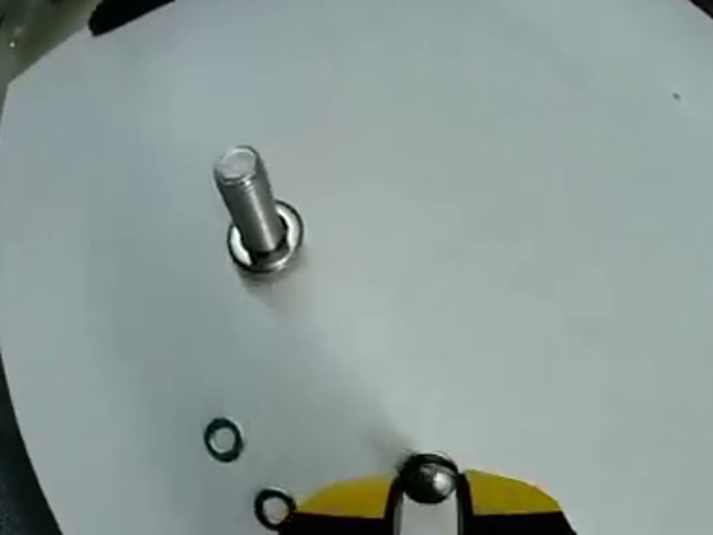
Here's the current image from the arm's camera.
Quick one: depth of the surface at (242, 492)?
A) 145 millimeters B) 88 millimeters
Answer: A)
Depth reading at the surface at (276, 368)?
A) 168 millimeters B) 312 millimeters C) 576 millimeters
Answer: A)
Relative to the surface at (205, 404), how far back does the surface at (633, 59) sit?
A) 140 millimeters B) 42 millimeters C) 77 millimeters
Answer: A)
